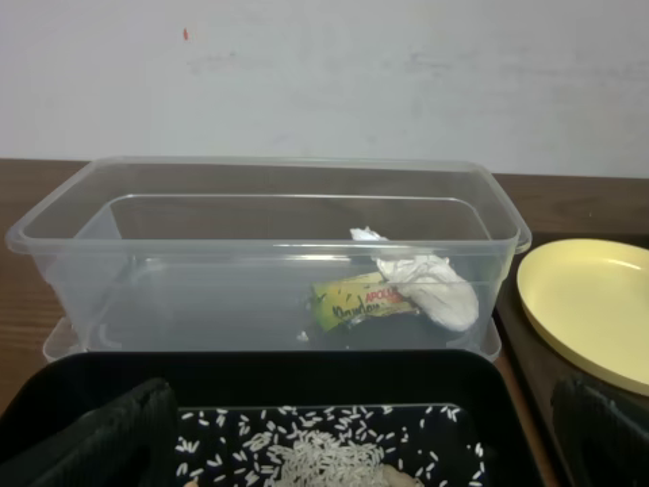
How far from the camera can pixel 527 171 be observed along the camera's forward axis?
588mm

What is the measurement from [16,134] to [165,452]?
0.655 m

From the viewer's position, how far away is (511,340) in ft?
1.051

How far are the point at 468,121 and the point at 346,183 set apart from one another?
273 mm

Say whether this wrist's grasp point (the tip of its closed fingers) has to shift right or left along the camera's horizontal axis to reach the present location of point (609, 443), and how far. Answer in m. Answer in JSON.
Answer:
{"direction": "right", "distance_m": 0.040}

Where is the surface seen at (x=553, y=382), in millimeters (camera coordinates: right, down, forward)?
(158, 96, 288)

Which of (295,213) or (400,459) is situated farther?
(295,213)

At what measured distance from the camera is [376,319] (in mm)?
296

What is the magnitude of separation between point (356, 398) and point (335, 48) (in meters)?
0.413

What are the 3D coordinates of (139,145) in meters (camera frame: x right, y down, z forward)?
(-0.242, -0.130, 0.603)

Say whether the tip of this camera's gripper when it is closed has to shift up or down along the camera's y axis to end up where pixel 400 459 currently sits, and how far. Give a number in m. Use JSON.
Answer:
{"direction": "down", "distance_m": 0.088}

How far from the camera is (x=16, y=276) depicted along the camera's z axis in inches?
15.89

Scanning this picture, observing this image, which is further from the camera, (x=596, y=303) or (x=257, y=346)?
(x=596, y=303)

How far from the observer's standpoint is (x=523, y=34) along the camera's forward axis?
50.0 cm

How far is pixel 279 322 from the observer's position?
298 millimetres

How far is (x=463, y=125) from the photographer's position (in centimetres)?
56.0

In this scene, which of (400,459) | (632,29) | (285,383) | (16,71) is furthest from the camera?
(16,71)

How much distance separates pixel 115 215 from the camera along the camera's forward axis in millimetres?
366

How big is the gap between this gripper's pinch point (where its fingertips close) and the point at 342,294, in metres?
0.188

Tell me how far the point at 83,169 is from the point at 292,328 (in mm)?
195

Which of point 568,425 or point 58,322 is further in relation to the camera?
point 58,322

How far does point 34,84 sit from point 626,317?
69.6 centimetres

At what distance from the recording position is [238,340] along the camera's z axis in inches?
12.09

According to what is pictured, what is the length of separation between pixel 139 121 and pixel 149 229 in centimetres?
25.6

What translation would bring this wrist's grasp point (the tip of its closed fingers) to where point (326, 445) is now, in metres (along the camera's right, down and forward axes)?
(-0.006, 0.083, 0.158)

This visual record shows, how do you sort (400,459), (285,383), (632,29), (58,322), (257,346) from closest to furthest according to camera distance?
(400,459)
(285,383)
(257,346)
(58,322)
(632,29)

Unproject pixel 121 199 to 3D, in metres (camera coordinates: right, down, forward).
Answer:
(-0.162, -0.035, 0.367)
